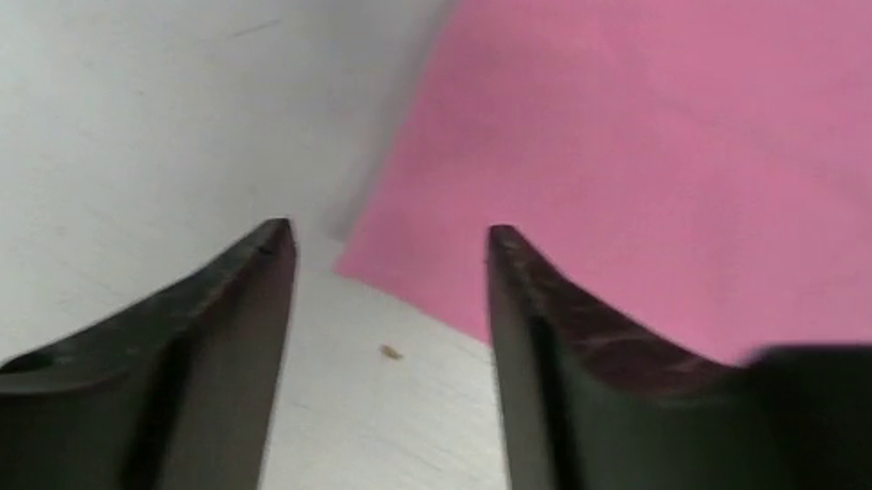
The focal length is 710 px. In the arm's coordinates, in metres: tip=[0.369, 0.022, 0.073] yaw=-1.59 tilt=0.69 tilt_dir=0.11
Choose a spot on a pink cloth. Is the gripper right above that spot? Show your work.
Pink cloth: pixel (715, 68)
Where the gripper would land: (417, 176)
Offset right in the image ≈ 0.081 m
Offset up in the image ≈ 0.033 m
Image right, in the arm's axes = (cos(yaw), sin(yaw)) = (cos(-1.59), sin(-1.59)) = (-0.019, -1.000)
Image up, in the arm's axes = (-sin(yaw), cos(yaw)) = (1.000, -0.019)
Move = offset right * image right + offset up * image up = 0.081 * (-0.019, -1.000) + 0.033 * (1.000, -0.019) = (0.031, -0.082) m
Target = tip + move = (0.369, 0.022) + (0.031, -0.082) = (0.400, -0.060) m
Length of the move = sqrt(0.031^2 + (-0.082)^2) = 0.088 m
Lined up (within 0.02 m)? 0.088 >= 0.02, so no
